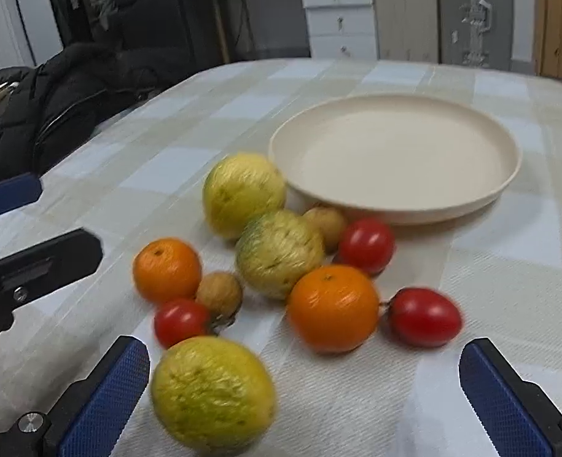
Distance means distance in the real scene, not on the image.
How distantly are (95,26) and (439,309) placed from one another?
9.718 ft

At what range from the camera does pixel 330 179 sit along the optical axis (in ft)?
0.937

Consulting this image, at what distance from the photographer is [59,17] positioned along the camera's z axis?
7.384 ft

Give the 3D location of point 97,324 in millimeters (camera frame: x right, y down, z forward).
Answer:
(-117, 59, 212)

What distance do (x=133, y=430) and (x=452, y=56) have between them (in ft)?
6.006

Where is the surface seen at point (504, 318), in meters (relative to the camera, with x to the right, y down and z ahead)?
(0.115, 0.046, 0.166)

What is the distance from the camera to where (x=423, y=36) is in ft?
4.948

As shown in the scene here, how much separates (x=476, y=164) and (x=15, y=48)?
3.800 meters

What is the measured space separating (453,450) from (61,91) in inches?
35.56

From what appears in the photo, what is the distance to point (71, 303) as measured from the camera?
230 mm

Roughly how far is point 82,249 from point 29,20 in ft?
11.610

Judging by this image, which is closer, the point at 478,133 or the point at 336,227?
the point at 336,227

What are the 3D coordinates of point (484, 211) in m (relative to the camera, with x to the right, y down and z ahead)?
(0.139, -0.012, 0.232)

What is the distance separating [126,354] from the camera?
0.322ft

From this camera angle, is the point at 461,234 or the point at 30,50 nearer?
the point at 461,234

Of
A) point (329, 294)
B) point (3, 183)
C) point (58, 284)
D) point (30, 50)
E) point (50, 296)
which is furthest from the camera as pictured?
point (30, 50)

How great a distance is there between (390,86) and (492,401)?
43.8 cm

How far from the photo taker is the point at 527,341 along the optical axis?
15.2 cm

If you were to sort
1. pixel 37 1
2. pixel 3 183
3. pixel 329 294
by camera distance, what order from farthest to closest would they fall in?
1. pixel 37 1
2. pixel 3 183
3. pixel 329 294

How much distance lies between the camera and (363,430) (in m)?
0.140

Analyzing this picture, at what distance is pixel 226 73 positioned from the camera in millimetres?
612

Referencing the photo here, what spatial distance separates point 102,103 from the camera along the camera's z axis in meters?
0.791

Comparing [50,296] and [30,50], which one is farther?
[30,50]
